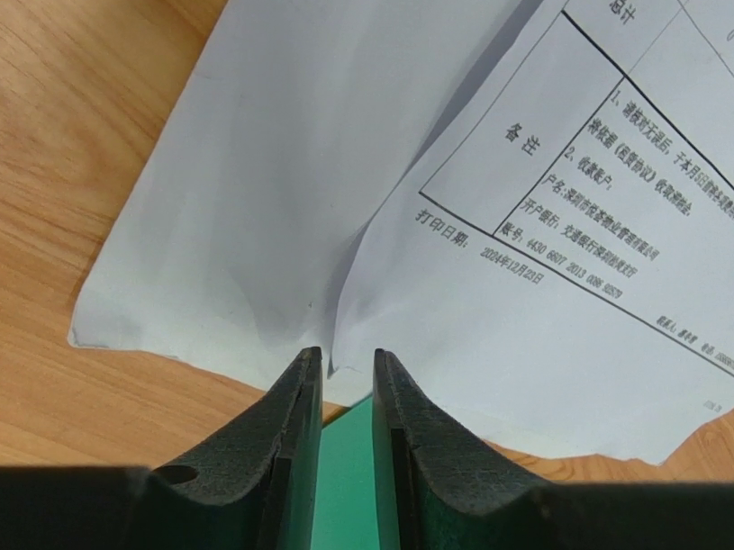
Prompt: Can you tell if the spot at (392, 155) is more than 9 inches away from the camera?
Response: No.

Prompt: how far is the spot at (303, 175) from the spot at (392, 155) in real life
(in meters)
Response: 0.021 meters

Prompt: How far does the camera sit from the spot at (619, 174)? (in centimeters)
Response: Somewhere near 16.1 centimeters.

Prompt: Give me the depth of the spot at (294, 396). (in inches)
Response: Its depth is about 4.3 inches.

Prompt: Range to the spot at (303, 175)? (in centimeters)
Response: Close to 13.2 centimeters.

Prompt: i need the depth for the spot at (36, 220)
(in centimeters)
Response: Roughly 11.8 centimeters from the viewpoint.

